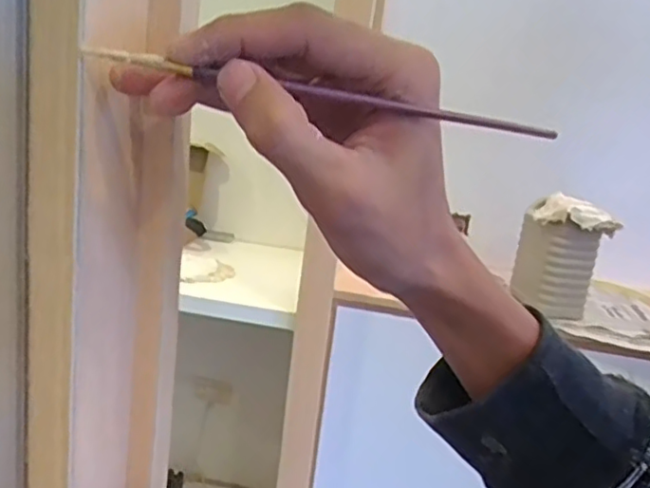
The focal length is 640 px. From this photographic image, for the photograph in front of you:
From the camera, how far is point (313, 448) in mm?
1431

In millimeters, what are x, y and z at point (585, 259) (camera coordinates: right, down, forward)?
(520, 31, 1278)

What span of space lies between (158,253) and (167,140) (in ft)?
0.169

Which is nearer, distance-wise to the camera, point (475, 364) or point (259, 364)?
point (475, 364)

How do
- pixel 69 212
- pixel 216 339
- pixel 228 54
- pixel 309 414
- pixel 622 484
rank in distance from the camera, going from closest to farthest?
pixel 228 54, pixel 69 212, pixel 622 484, pixel 309 414, pixel 216 339

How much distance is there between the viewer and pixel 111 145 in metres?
0.246

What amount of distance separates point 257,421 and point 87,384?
69.88 inches

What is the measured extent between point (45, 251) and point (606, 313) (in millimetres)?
1388

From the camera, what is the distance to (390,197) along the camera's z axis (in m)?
0.222

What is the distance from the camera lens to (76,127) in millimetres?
223

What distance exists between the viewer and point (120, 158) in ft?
0.837

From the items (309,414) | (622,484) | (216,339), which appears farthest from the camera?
(216,339)

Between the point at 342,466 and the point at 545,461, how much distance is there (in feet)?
4.036

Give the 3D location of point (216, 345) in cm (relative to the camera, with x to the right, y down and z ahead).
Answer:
(-32.8, 30.6, 194.6)

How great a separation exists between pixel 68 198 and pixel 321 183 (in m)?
0.094

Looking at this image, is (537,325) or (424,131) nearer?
(424,131)

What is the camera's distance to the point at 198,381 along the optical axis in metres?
1.950

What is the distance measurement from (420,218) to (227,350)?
1.782 m

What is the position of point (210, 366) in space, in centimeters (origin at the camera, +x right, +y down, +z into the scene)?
(-34.9, 37.1, 195.2)

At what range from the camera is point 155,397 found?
302mm

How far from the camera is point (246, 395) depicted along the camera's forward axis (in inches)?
77.30

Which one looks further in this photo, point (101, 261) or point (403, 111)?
point (101, 261)

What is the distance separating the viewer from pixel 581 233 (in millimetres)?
1251
